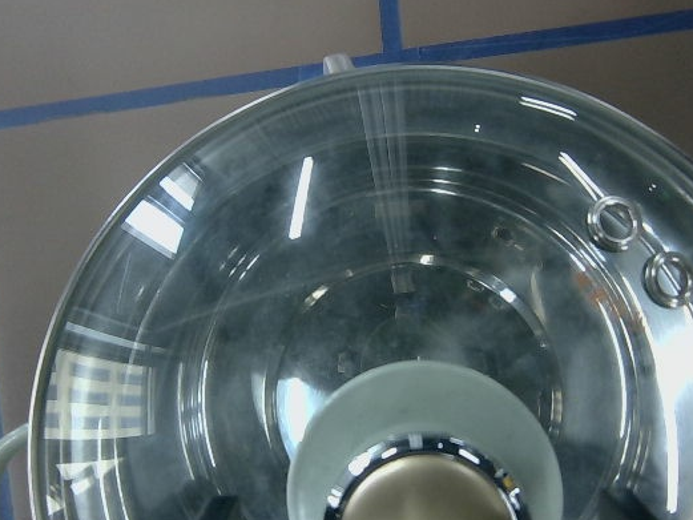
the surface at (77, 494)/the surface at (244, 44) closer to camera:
the surface at (77, 494)
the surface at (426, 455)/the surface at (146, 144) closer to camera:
the surface at (426, 455)
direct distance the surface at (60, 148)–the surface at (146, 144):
0.048 m
